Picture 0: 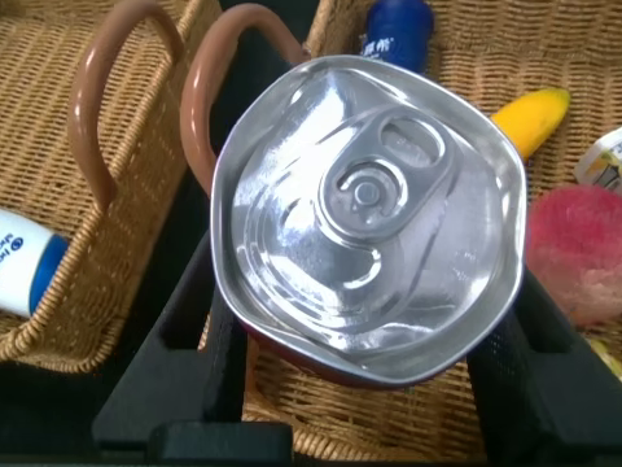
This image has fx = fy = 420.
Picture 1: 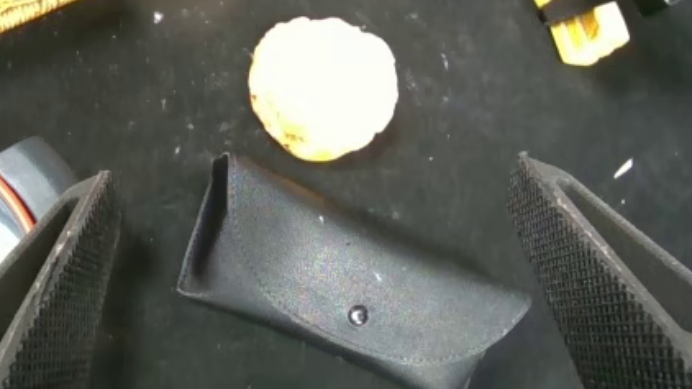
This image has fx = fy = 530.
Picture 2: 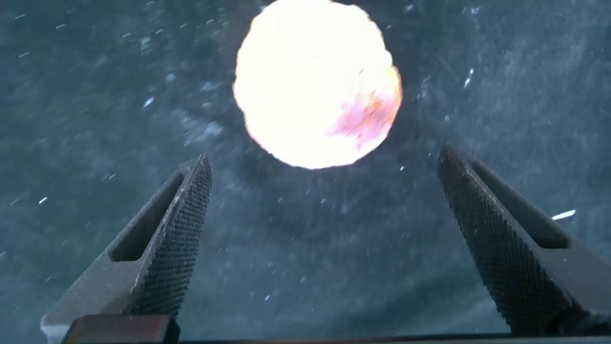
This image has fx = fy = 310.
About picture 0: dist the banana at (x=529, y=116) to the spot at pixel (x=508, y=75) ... 7.5 cm
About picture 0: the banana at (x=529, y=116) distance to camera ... 25.3 cm
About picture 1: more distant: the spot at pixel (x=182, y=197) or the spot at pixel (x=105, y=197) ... the spot at pixel (x=182, y=197)
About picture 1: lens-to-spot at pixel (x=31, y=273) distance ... 7.9 cm
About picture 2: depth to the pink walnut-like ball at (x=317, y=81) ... 11.8 cm
